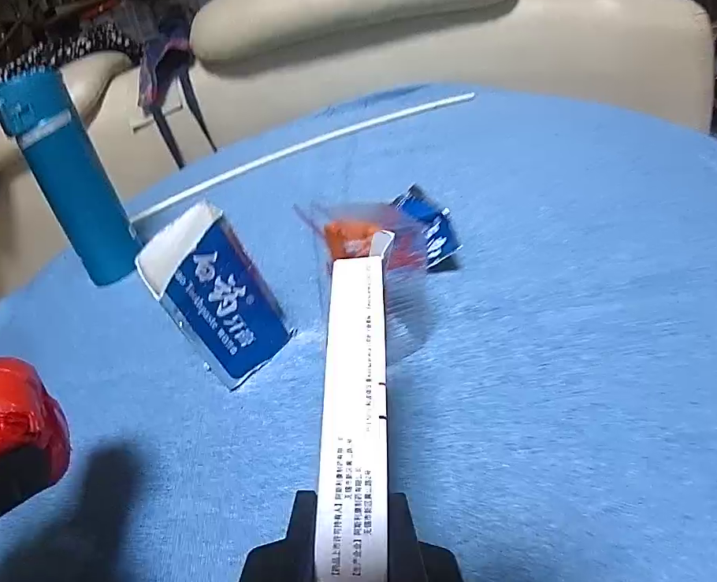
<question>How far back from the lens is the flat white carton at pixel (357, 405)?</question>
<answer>approximately 4.5 in</answer>
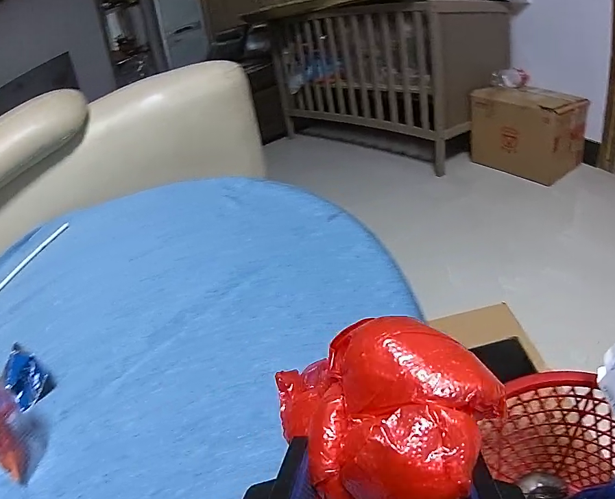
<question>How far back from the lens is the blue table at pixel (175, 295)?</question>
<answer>approximately 16.3 in</answer>
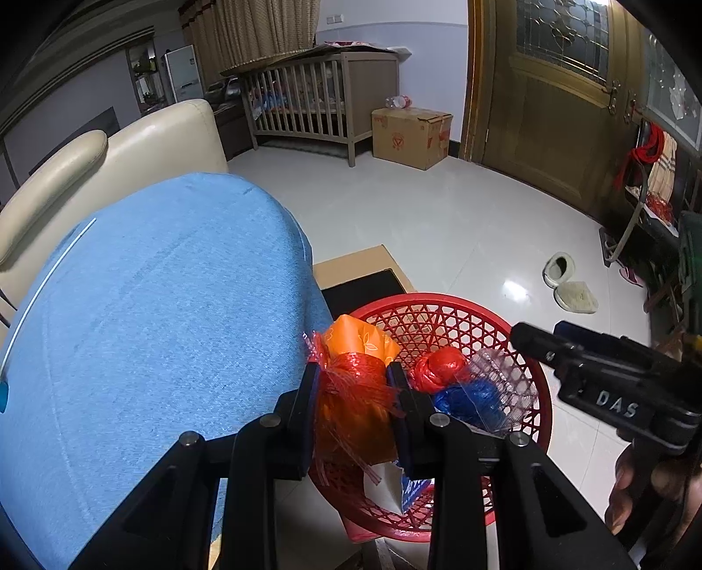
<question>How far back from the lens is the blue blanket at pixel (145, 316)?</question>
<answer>approximately 9.0 in</answer>
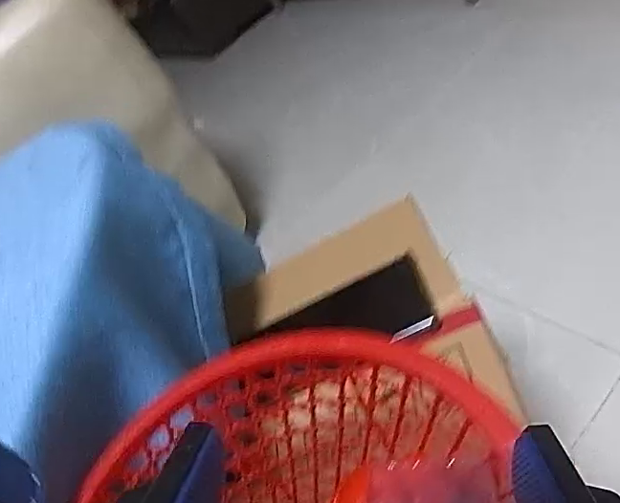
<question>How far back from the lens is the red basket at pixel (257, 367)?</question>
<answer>approximately 11.0 in</answer>
